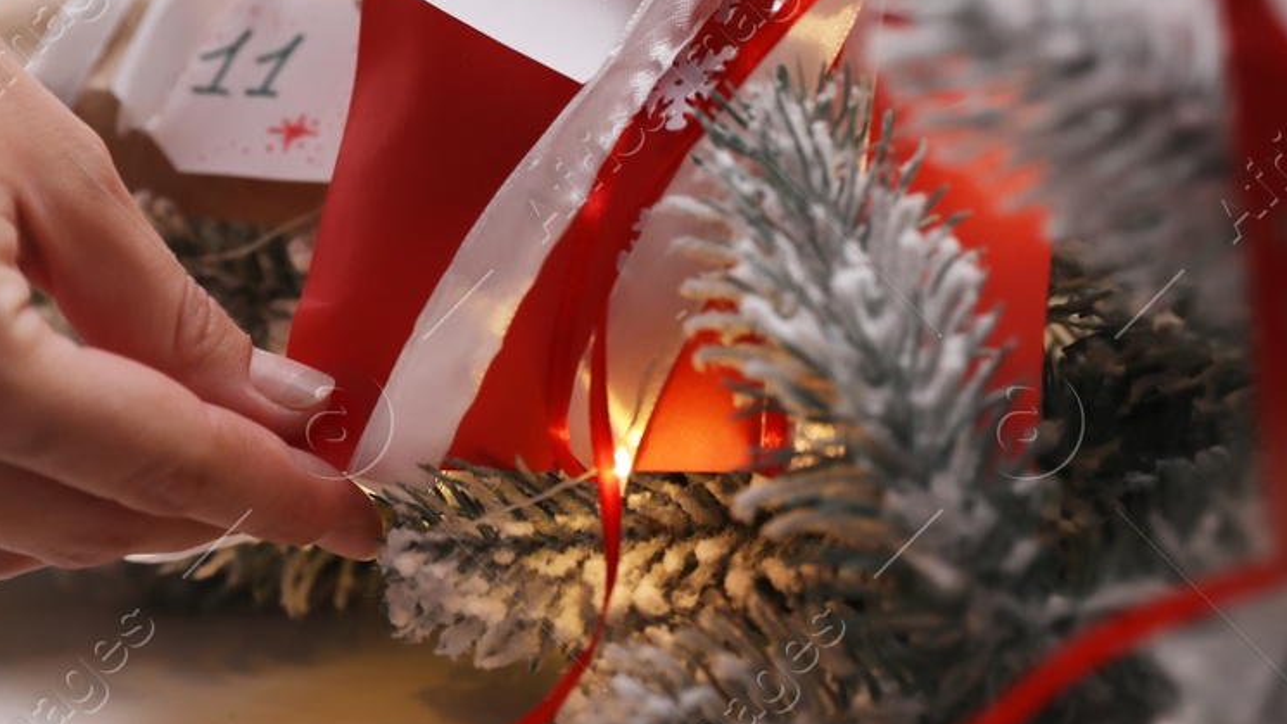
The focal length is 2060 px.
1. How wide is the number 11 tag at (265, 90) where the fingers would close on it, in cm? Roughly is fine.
5 cm
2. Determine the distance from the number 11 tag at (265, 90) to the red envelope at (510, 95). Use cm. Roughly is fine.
9 cm
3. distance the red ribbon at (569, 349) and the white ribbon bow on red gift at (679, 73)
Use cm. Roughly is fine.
5 cm
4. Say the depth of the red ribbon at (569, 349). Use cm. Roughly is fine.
36 cm
